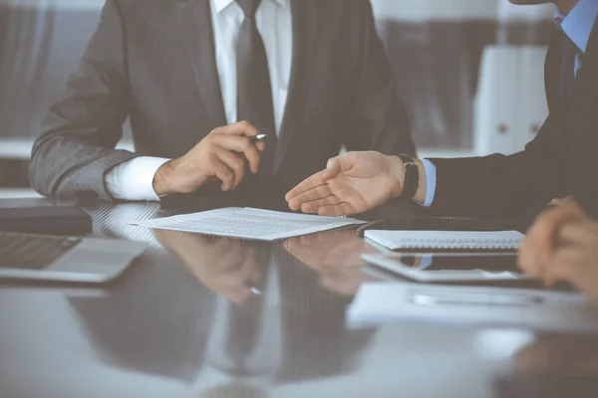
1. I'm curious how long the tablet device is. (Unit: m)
That's around 0.20 m.
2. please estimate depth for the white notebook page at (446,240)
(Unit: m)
Around 1.35 m.
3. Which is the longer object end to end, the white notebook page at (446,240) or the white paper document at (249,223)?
The white paper document is physically larger.
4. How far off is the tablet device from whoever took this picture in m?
Maybe 1.22 m.
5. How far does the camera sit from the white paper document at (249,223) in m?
Its depth is about 1.54 m.
